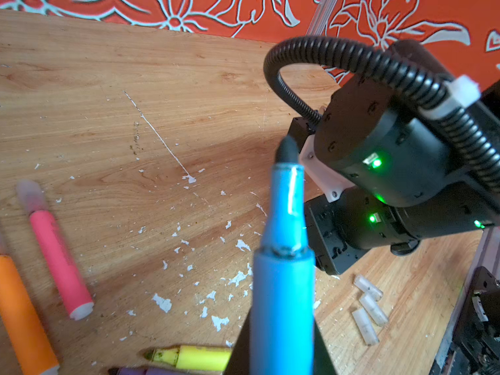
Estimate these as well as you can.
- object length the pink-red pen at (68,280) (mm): 137
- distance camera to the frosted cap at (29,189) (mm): 206
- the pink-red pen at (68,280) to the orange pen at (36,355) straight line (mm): 47
